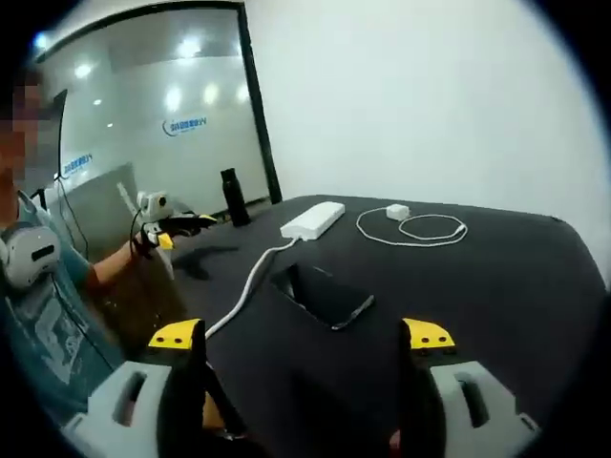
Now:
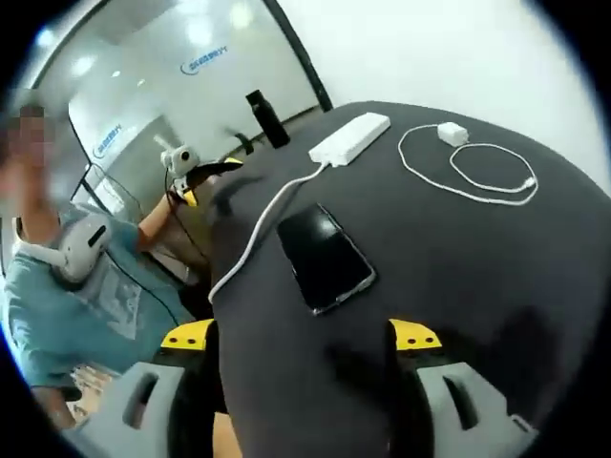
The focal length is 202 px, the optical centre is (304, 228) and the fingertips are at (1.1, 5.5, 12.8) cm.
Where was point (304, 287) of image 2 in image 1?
[316, 313]
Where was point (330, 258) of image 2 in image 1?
[332, 292]
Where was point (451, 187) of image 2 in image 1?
[403, 242]
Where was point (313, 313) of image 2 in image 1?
[332, 329]
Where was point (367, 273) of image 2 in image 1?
[366, 296]
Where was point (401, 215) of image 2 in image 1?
[373, 264]
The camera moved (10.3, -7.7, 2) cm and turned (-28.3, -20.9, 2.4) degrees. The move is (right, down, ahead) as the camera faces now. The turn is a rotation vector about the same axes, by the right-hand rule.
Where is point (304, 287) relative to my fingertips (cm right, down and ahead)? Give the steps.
Same point in image 1: (316, 313)
Lens distortion: small
With the camera's turn undone = (316, 313) rotated by (28.3, 20.9, -2.4) degrees = (394, 208)
Shift in x = 394 - 304 = 90 px
Pixels from centre = 394 - 304 = 90 px
Depth = (focal length * move right - pixels from centre * move ahead) / shift = (202 * 10.3 - 90 * 2) / 90 = (2080.6 - 180) / 90 = 1900.6 / 90 = 21.1 cm
Right of the camera ~ -0.1 cm
Down from the camera ~ 6.4 cm
From the fingertips = (right, down, depth) - fingertips = (-0.1, 6.4, 21.1) - (1.1, 5.5, 12.8) = (-1.2, 0.9, 8.3) cm
If I closed now, would that point be between the fingertips? no
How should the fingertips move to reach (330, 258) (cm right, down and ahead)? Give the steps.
Same point in image 1: (332, 292)
Lens distortion: small
With the camera's turn undone = (332, 292) rotated by (28.3, 20.9, -2.4) degrees = (415, 187)
Shift in x = 415 - 330 = 85 px
Pixels from centre = 415 - 304 = 111 px
Depth = (focal length * move right - pixels from centre * move ahead) / shift = (202 * 10.3 - 111 * 2) / 85 = (2080.6 - 222) / 85 = 1858.6 / 85 = 21.9 cm
Right of the camera = (x - centre x) * depth / focal length = (330 - 304) * 21.9 / 202 = 2.8 cm
Down from the camera = (y - centre y) * depth / focal length = (258 - 228) * 21.9 / 202 = 3.3 cm
From the fingertips = (right, down, depth) - fingertips = (2.8, 3.3, 21.9) - (1.1, 5.5, 12.8) = (1.7, -2.2, 9.1) cm
If I closed now, would that point be between the fingertips? no
